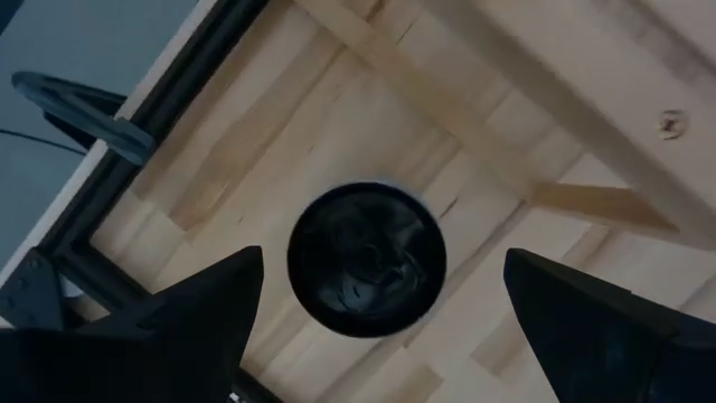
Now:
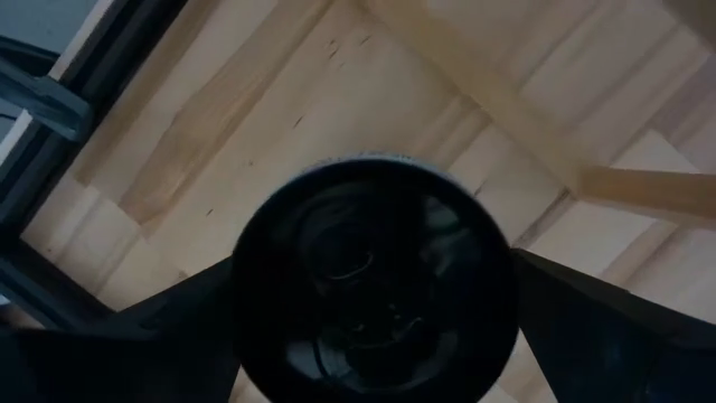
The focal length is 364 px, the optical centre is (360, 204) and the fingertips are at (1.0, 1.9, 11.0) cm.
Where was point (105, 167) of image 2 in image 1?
[159, 185]
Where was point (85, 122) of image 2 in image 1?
[148, 151]
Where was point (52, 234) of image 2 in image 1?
[114, 239]
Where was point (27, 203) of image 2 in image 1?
[96, 214]
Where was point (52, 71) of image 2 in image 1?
[120, 111]
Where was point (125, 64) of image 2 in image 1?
[179, 105]
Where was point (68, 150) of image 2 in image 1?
[131, 172]
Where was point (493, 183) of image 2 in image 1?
[466, 195]
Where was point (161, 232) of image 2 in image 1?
[202, 236]
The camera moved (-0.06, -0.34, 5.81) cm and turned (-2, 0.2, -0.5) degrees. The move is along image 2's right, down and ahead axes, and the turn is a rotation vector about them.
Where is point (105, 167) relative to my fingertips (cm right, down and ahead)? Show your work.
Same point in image 1: (159, 185)
Lens distortion: small
With the camera's turn undone = (159, 185) rotated by (2, -0.2, 0.5) degrees = (157, 170)
Disparity in x = 157 - 105 = 52 px
Pixels from centre = 157 - 360 = -203 px
Depth = (focal length · move right - pixels from centre · move ahead) / disparity = (364 · (-0.06) - (-203) · 5.81) / 52 = (-21.84 - (-1179.43)) / 52 = 1157.59 / 52 = 22.3 cm
Right of the camera ≈ -15.8 cm
Down from the camera ≈ -2.3 cm
Offset = (right, down, depth) - fingertips = (-15.8, -2.3, 22.3) - (1.0, 1.9, 11.0) = (-16.8, -4.2, 11.3) cm
Would closing now pinch that exact spot? no
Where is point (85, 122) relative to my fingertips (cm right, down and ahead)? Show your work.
Same point in image 1: (148, 151)
Lens distortion: small
With the camera's turn undone = (148, 151) rotated by (2, -0.2, 0.5) degrees = (146, 136)
Disparity in x = 146 - 85 = 61 px
Pixels from centre = 146 - 360 = -214 px
Depth = (focal length · move right - pixels from centre · move ahead) / disparity = (364 · (-0.06) - (-214) · 5.81) / 61 = (-21.84 - (-1243.34)) / 61 = 1221.5 / 61 = 20.0 cm
Right of the camera ≈ -15.3 cm
Down from the camera ≈ -4.6 cm
Offset = (right, down, depth) - fingertips = (-15.3, -4.6, 20.0) - (1.0, 1.9, 11.0) = (-16.3, -6.5, 9.0) cm
Would closing now pinch that exact spot? no
